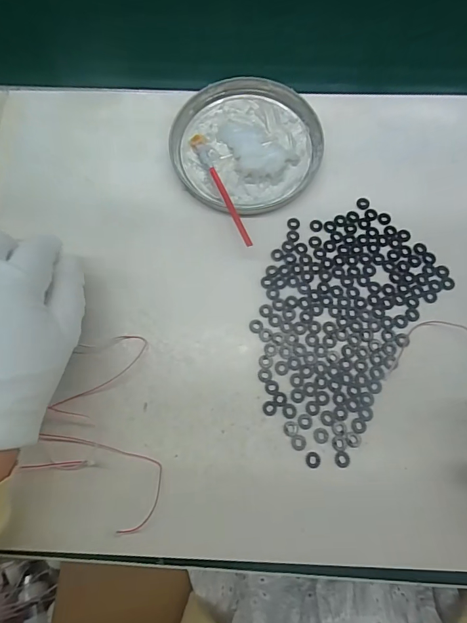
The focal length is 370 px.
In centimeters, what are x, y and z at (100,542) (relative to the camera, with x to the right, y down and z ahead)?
(-8.8, 15.2, 24.2)

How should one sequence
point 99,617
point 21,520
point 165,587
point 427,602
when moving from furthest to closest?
point 165,587, point 99,617, point 427,602, point 21,520

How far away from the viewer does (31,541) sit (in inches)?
9.36

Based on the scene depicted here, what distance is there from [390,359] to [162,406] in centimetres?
17.4

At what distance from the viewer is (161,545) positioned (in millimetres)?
242

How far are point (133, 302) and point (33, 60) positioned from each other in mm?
754

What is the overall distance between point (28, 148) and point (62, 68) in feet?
2.018

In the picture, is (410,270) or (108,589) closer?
(410,270)

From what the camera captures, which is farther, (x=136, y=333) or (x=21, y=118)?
(x=21, y=118)

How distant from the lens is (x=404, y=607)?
0.270 meters

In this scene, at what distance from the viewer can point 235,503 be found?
0.819ft

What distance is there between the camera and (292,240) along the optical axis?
30.5cm

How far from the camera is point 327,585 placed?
282 millimetres

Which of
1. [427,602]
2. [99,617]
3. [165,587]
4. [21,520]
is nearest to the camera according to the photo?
[21,520]

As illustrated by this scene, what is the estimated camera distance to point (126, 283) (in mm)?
297

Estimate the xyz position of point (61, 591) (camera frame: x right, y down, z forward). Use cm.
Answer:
(-14.4, 23.4, 30.6)

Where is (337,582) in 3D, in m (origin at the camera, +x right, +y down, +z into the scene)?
(0.079, 0.206, 0.281)

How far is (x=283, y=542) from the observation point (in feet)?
0.780

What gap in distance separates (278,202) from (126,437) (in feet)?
0.733

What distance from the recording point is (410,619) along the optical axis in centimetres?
26.0

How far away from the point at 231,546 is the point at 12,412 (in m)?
0.159

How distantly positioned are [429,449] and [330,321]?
11.1cm
